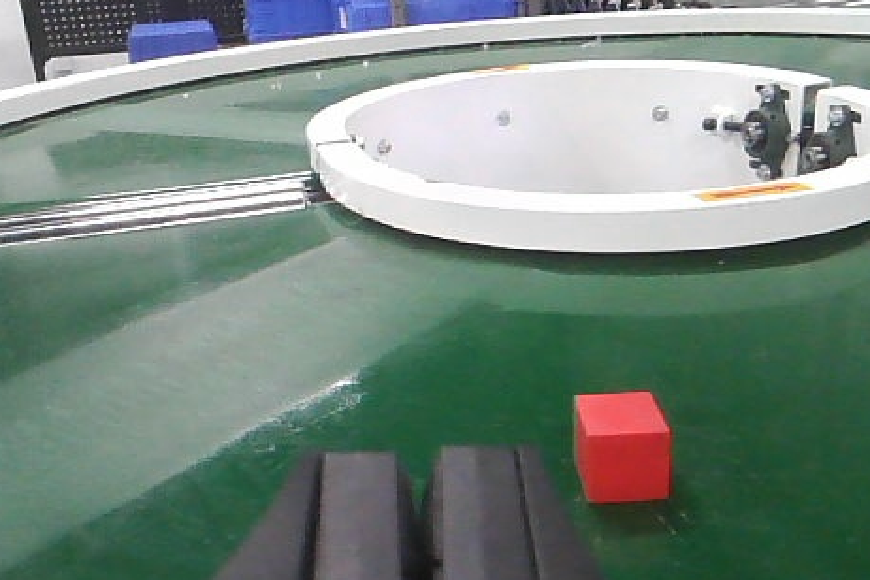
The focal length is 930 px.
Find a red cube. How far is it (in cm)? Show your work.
Position in the image: (622, 443)
Edge pixels: (624, 392), (624, 503)
Size in the image = 503 - 392 = 111 px
Physical size ≈ 4.9 cm
Distance = focal length · physical size / size in the image = 930 · 4.9 / 111 = 41.1 cm
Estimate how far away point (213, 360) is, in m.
0.560
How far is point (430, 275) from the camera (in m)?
0.668
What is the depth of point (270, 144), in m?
1.105
